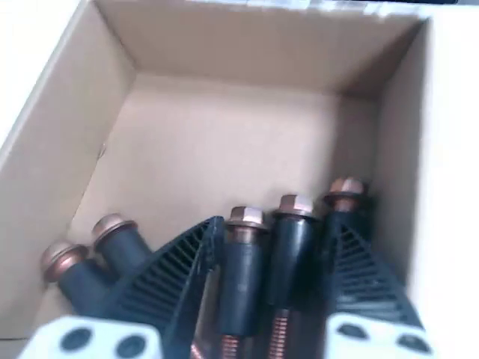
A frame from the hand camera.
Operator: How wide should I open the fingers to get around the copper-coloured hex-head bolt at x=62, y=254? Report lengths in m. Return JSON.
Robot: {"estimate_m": 0.021}
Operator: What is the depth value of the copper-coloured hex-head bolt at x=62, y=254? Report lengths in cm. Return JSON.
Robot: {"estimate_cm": 15.5}
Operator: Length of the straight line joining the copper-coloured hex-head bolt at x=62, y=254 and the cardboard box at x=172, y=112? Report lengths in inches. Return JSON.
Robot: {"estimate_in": 3.7}
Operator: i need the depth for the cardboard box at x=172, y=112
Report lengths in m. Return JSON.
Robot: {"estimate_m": 0.197}
